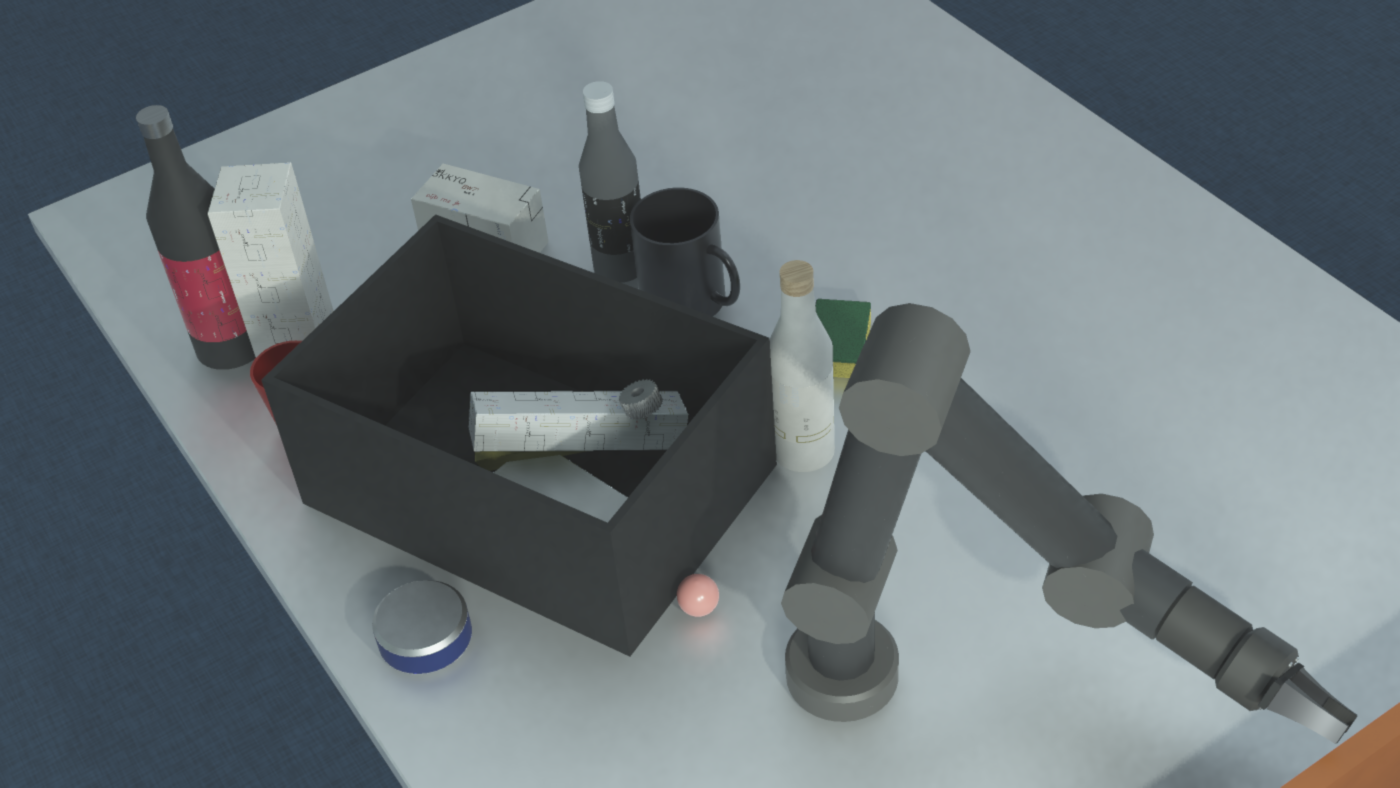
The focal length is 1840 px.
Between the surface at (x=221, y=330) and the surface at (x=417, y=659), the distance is 0.47 m.
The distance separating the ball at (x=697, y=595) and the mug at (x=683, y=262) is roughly 0.39 m.
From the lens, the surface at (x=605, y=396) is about 1.72 m away.
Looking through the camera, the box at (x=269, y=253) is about 1.80 m away.
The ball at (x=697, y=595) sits 1.63 m from the camera.
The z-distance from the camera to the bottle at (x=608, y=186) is 1.88 m.
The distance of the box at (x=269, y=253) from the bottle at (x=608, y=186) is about 0.35 m.
